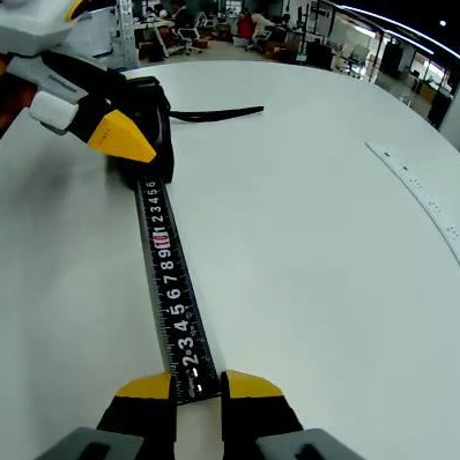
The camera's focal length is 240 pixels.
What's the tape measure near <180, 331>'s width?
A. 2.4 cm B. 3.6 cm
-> A
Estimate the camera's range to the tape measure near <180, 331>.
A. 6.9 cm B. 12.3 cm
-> B
